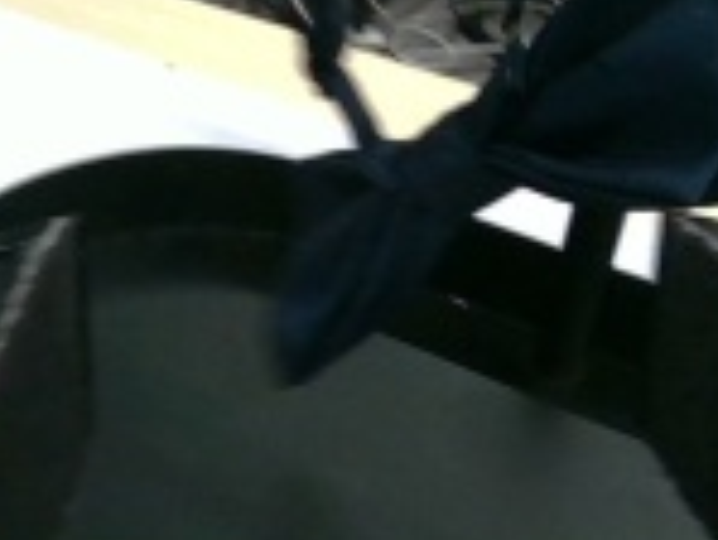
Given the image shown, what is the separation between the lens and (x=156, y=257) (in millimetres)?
295

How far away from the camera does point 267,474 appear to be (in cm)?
24.8

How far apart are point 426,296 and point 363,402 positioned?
0.04 metres

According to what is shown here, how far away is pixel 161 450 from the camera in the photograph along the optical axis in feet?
0.82

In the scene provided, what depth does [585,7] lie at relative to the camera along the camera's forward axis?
178 mm

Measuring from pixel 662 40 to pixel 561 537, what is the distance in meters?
0.12

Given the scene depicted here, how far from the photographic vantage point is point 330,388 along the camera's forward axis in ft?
0.88

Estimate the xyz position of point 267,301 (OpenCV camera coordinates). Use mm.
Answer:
(-26, 9, 290)

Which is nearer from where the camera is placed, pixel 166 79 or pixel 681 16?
pixel 681 16

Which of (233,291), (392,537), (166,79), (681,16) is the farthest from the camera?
(166,79)

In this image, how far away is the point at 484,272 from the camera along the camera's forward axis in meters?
0.28

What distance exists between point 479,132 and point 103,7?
27.7 centimetres

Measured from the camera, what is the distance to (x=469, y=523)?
24.3 centimetres

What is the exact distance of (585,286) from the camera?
0.835 feet

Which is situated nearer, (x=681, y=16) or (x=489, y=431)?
(x=681, y=16)

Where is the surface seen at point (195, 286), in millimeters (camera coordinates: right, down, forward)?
(-46, 5, 292)

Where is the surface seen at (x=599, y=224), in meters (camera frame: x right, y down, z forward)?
(0.054, -0.010, 0.242)

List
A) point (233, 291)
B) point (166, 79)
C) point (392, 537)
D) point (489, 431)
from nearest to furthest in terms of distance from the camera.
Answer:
point (392, 537) → point (489, 431) → point (233, 291) → point (166, 79)

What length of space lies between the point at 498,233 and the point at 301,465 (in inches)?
3.10

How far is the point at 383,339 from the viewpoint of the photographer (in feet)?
0.93

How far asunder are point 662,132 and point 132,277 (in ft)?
0.53

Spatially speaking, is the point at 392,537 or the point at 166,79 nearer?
the point at 392,537

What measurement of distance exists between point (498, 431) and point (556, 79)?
0.11 m
